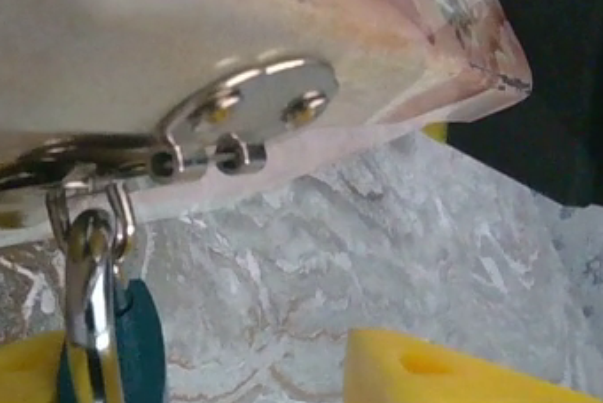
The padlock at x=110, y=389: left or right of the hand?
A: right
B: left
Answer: B: left
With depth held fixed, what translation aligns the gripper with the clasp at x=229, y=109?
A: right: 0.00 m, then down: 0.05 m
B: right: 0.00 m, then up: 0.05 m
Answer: B: right: 0.00 m, then up: 0.05 m
